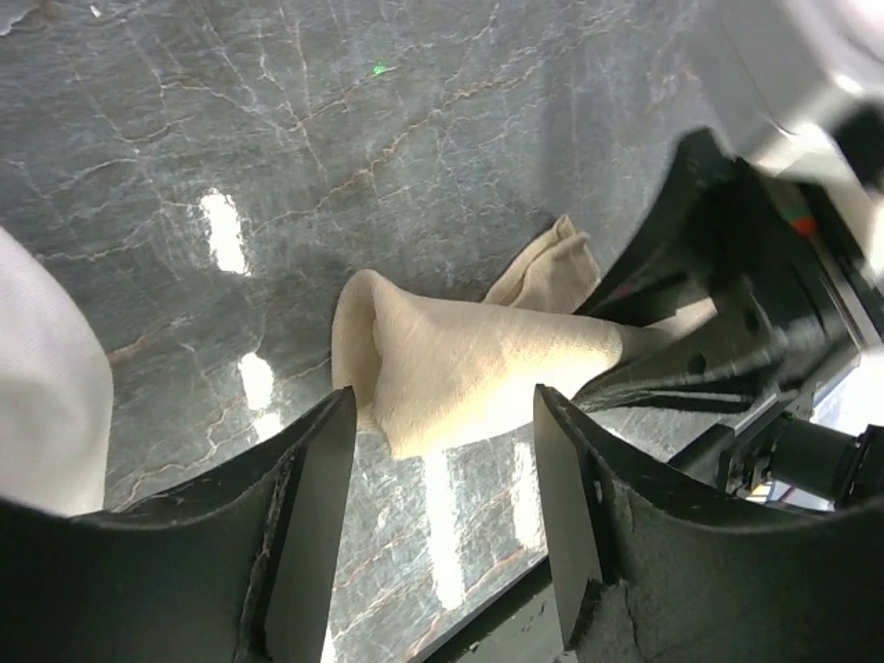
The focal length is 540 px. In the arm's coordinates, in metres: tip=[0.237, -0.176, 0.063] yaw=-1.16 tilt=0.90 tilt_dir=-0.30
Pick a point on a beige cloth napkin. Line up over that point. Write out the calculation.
Beige cloth napkin: at (444, 373)
Where the gripper would land: (347, 358)
Offset right in the picture ~ 0.019 m
Offset up in the picture ~ -0.003 m
Picture right, in the arm's axes = (cos(yaw), sin(yaw)) = (cos(-1.16), sin(-1.16)) = (0.399, -0.917)
Picture up, in the arm's axes = (-sin(yaw), cos(yaw)) = (0.917, 0.399)
Move = offset right * picture right + offset up * picture up = 0.019 * (0.399, -0.917) + (-0.003) * (0.917, 0.399) = (0.005, -0.019) m
New position = tip + move = (0.237, -0.176) + (0.005, -0.019) = (0.242, -0.195) m
Length of the move = sqrt(0.005**2 + (-0.019)**2) = 0.01965 m
Lined up to begin with (within 0.02 m)? 0.01965 < 0.02, so yes
